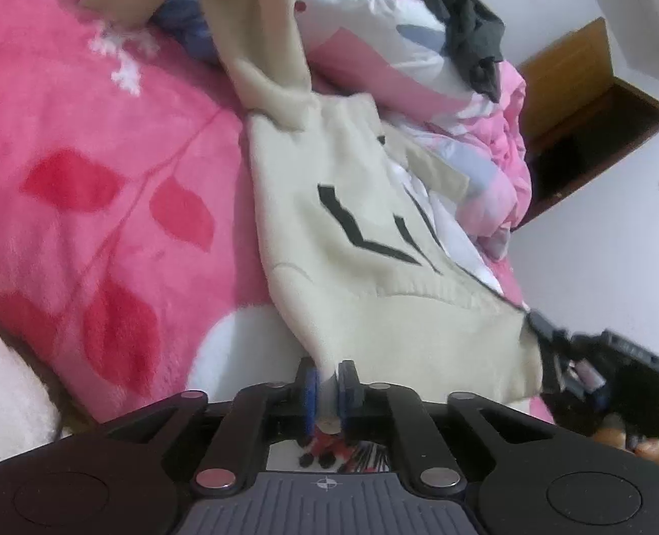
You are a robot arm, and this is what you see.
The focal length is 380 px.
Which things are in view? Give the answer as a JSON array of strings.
["cream garment with black markings", "pink leaf-patterned bedding", "pile of bedding", "dark gray cloth", "black gripper", "second black gripper", "wooden-framed opening", "white wall"]
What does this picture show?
A black robotic gripper is holding a cream-colored garment with black markings over a bed with pink, leaf-patterned bedding, while another gripper holds the garment at the right.
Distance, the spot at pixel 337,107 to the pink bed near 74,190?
406 millimeters
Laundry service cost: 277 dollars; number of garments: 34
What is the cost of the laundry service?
The laundry service costs 277 dollars.
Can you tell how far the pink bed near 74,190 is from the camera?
148 millimeters
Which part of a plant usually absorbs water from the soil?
The roots usually absorb water from the soil.
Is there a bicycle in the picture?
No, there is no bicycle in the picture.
